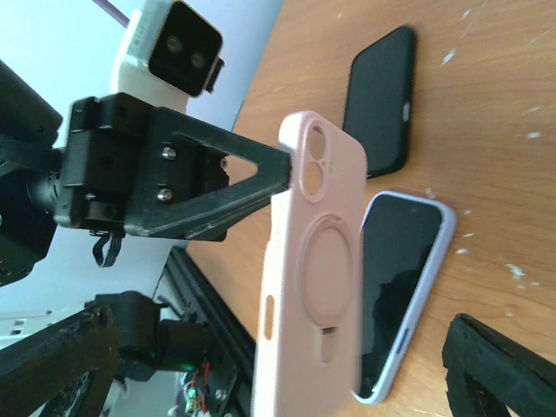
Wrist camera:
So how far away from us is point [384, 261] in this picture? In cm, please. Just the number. 25.7
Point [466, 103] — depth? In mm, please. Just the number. 253
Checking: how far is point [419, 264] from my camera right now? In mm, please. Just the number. 232
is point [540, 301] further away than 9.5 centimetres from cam yes
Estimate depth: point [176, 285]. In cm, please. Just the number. 60.9
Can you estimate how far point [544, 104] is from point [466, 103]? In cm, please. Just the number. 5.2
